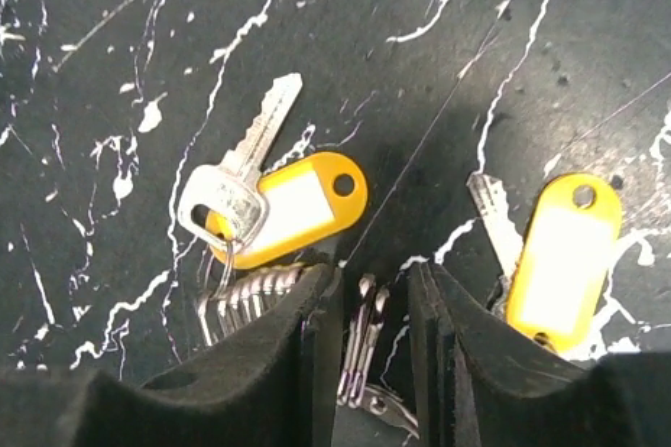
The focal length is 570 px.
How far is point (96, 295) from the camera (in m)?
0.171
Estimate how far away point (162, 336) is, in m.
0.169
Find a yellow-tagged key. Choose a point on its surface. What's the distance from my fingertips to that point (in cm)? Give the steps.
Where the fingertips would meet: pixel (357, 263), depth: about 14.9 cm
Yellow-tagged key: pixel (566, 259), depth: about 14.8 cm
Ahead = object depth - fingertip depth = 14.8 - 14.9 = -0.1 cm
Right of the fingertips: about 5.4 cm
Down from the fingertips: about -0.1 cm
Distance = sqrt(ahead^2 + right^2 + down^2) = sqrt((-0.1)^2 + 5.4^2 + (-0.1)^2) = 5.4 cm
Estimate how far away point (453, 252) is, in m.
0.155
